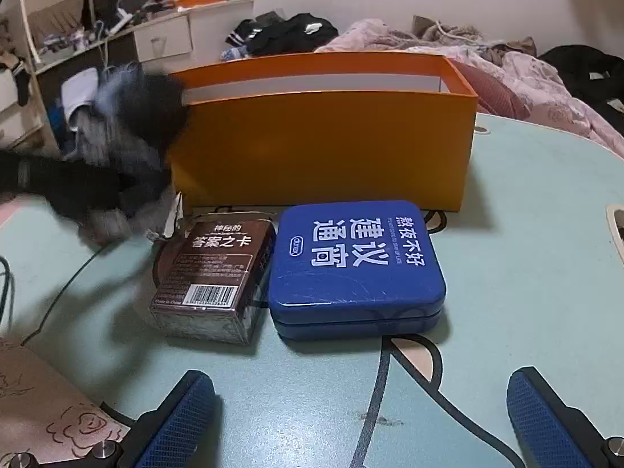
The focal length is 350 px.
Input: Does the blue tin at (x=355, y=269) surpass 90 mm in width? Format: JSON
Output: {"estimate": false}
